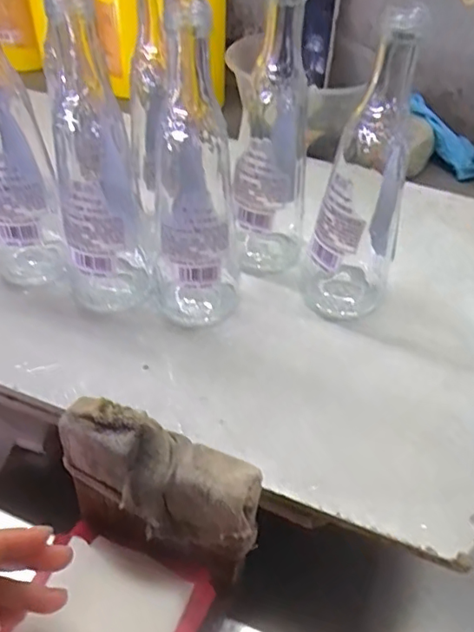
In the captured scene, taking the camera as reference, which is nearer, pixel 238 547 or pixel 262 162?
pixel 238 547

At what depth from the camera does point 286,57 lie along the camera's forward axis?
1.257ft

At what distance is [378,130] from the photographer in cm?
35.7

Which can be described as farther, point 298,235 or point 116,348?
point 298,235

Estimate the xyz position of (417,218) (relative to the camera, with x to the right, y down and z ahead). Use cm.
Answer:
(17.9, -9.7, 55.6)

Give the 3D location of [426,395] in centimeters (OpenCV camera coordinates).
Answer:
(13.5, 5.7, 39.4)

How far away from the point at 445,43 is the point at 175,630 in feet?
2.17

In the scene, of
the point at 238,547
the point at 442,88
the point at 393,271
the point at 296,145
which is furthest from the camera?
the point at 442,88

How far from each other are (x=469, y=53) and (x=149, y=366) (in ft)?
1.75

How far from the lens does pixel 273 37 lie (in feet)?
1.31

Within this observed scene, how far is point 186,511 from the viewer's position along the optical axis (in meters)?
0.32

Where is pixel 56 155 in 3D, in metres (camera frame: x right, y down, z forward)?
(-0.125, -0.111, 0.398)

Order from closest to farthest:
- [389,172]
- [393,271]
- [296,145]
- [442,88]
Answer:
1. [389,172]
2. [296,145]
3. [393,271]
4. [442,88]

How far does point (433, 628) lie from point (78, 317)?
34.7 cm

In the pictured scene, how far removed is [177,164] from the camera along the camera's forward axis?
366 millimetres

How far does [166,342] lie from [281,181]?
0.495 feet

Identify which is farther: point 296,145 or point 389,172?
point 296,145

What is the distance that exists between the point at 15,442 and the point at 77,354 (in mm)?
126

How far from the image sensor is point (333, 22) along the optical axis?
26.38 inches

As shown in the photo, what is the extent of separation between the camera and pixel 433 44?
65.4 centimetres

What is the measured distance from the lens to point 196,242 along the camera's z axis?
0.38 metres

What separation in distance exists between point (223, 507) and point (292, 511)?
56 millimetres

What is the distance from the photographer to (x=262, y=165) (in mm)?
422
